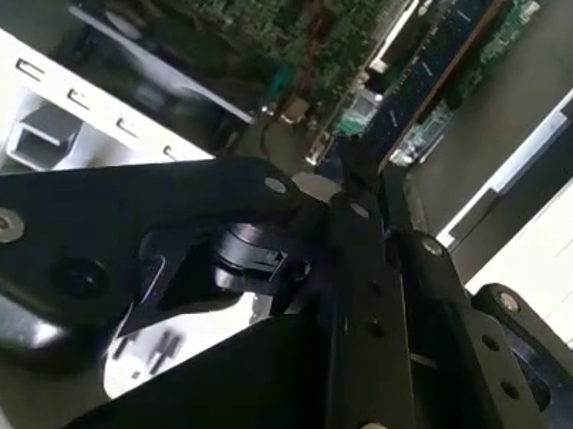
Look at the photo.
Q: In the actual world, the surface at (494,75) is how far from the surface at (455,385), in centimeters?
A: Around 32.3 centimeters.
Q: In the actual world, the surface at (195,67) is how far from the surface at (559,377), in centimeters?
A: Around 22.2 centimeters.
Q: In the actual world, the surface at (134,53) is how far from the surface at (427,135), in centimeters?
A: Around 22.5 centimeters.
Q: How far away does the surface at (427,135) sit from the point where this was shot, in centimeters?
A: Maybe 39.8 centimeters.
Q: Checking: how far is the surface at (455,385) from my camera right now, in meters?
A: It's about 0.083 meters away.
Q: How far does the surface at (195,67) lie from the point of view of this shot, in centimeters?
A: Maybe 27.2 centimeters.
